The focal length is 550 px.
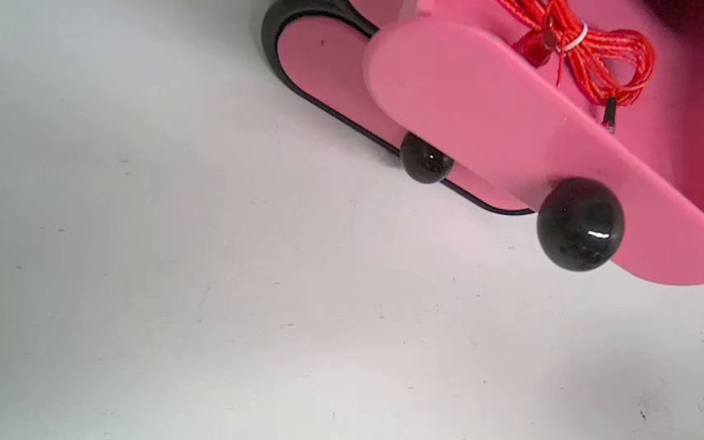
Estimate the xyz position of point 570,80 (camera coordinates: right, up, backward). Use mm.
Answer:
(89, 52, -222)

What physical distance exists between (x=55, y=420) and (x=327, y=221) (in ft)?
0.484

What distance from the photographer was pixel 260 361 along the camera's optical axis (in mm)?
257

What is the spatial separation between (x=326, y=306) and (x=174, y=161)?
9.2cm

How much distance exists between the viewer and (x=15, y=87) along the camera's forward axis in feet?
0.833

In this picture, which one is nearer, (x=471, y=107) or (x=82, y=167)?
(x=471, y=107)

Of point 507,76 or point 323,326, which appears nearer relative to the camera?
point 507,76

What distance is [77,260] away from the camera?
0.238 m

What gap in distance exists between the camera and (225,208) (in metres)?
0.279

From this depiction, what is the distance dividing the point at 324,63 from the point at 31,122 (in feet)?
0.420

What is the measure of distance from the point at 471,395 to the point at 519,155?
17.3cm

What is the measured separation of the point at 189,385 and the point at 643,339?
0.366 metres

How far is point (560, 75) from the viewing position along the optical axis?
0.712ft

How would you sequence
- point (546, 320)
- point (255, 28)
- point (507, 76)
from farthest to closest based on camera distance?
point (546, 320) > point (255, 28) > point (507, 76)

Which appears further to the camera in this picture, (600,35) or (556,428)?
(556,428)

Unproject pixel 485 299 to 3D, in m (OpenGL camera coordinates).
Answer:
(0.087, -0.048, -0.346)

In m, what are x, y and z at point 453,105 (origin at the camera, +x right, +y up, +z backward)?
(0.033, 0.032, -0.176)

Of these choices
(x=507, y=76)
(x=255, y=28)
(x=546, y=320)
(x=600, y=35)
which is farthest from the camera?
(x=546, y=320)

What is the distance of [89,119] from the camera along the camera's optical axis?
0.864 ft

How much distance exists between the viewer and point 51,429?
0.691ft

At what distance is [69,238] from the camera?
0.240 meters

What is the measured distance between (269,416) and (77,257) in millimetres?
96

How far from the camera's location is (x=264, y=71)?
0.321m
